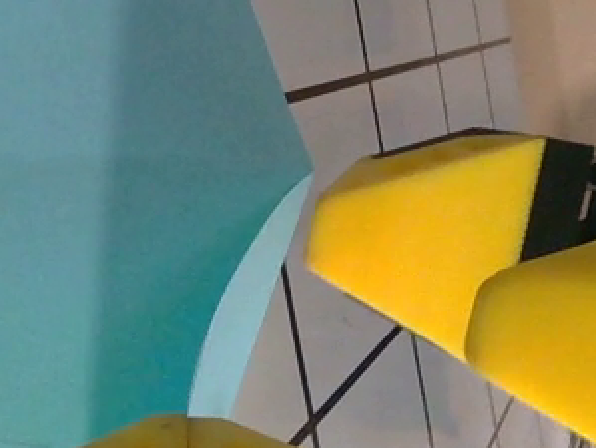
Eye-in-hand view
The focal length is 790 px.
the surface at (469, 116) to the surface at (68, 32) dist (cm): 34.0
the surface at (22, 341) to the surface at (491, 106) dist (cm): 42.0
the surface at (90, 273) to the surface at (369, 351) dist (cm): 17.5
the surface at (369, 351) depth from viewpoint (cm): 30.1
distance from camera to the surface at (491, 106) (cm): 50.8
